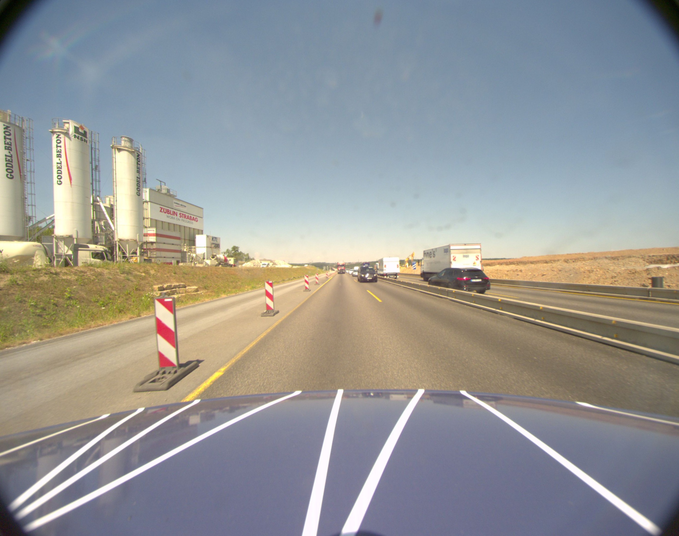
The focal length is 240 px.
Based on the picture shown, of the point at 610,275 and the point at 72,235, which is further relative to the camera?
the point at 72,235

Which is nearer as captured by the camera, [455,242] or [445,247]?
[455,242]

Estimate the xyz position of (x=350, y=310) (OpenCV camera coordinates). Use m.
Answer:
(0.40, 1.60, 9.70)

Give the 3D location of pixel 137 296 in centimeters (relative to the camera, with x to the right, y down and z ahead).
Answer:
(-1148, 146, 1346)

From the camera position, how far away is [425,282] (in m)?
25.8

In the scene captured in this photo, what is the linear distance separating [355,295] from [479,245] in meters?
11.1

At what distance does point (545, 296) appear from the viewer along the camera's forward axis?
39.5ft

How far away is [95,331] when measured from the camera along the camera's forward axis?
7.68m

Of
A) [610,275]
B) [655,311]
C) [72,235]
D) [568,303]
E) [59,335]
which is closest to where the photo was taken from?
[59,335]

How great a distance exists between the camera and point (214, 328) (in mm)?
7293

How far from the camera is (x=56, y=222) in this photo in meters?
31.3

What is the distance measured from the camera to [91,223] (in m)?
28.8

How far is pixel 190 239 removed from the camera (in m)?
56.4

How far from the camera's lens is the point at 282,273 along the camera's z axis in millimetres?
49131

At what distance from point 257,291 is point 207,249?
4448 cm

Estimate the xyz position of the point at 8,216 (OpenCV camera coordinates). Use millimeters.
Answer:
(-35444, -5776, 25432)

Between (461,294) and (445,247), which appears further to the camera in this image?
(445,247)

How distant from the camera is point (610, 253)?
37129mm

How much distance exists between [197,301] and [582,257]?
56197 mm

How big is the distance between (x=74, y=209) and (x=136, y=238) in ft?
20.0

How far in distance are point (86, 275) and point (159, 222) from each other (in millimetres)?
42730

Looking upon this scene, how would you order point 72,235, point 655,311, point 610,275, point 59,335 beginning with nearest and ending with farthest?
point 59,335 → point 655,311 → point 610,275 → point 72,235

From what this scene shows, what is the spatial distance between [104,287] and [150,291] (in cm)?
239
